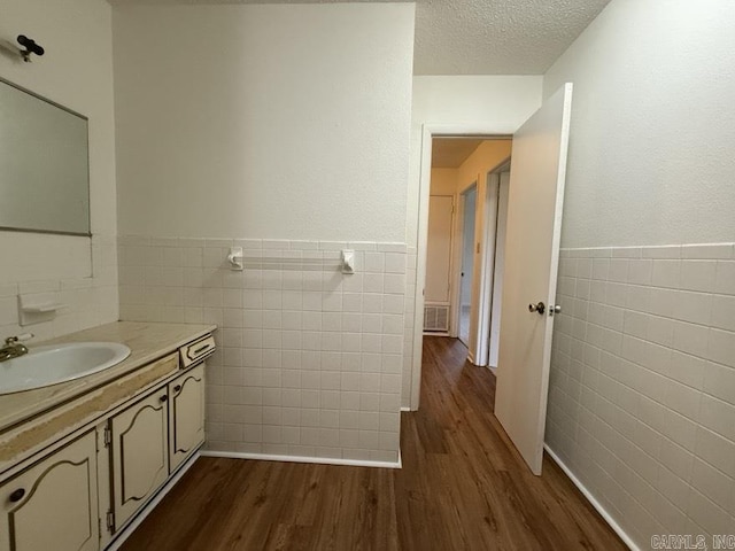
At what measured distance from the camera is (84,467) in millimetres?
1000

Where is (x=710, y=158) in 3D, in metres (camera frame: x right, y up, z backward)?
(1.20, 0.41, -1.03)

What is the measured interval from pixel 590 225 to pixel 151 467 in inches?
97.0

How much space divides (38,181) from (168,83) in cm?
81

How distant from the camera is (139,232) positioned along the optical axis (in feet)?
5.57

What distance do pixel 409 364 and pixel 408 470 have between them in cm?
76

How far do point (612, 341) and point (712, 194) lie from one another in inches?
28.5

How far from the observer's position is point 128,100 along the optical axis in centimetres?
165

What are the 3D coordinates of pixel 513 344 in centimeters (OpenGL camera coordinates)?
(99, -47, -200)

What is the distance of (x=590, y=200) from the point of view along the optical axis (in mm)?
1610

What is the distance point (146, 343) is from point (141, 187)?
92 centimetres

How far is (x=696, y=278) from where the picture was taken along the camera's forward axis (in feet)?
3.44

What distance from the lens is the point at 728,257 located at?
3.14 feet

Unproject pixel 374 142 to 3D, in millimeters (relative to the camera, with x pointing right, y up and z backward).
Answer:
(41, 721, -1601)

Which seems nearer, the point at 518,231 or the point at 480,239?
the point at 518,231

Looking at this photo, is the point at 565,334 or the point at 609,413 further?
the point at 565,334

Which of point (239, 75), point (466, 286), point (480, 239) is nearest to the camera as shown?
point (239, 75)

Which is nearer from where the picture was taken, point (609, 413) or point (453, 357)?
point (609, 413)

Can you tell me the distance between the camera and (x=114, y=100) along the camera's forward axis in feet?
5.41

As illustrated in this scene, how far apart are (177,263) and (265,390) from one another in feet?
2.94

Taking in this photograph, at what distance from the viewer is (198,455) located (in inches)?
68.8

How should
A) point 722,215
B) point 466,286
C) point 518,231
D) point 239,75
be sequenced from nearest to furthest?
point 722,215 < point 239,75 < point 518,231 < point 466,286

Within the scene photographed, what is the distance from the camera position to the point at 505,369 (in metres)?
2.11
